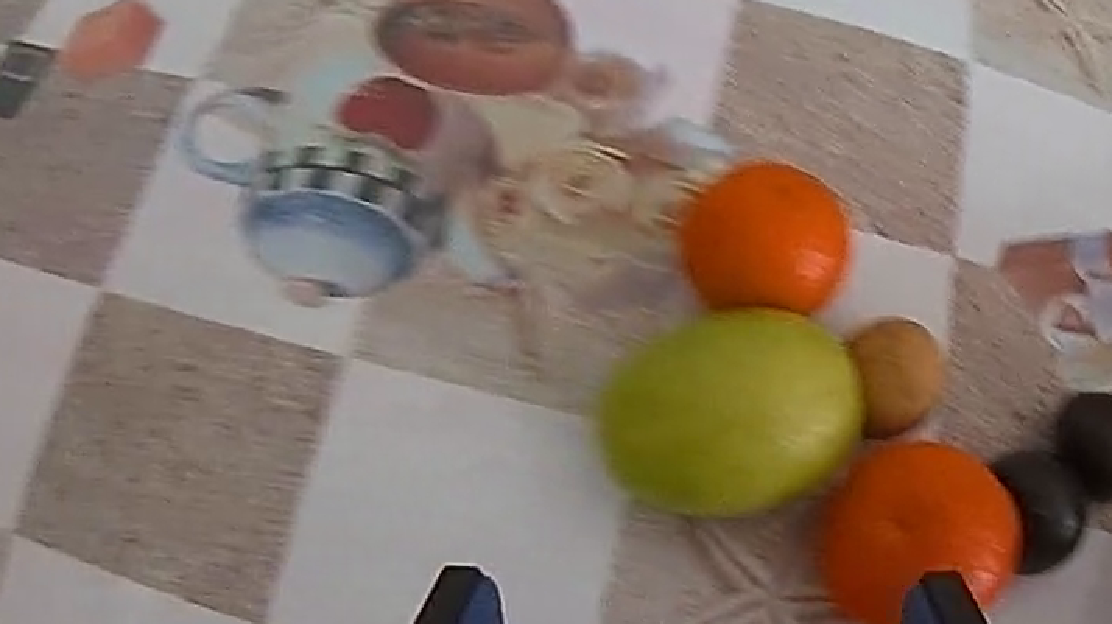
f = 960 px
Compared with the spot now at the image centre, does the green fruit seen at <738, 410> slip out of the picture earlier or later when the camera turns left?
earlier
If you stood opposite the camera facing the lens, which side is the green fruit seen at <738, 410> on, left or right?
left
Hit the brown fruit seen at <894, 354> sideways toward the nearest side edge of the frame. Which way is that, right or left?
right
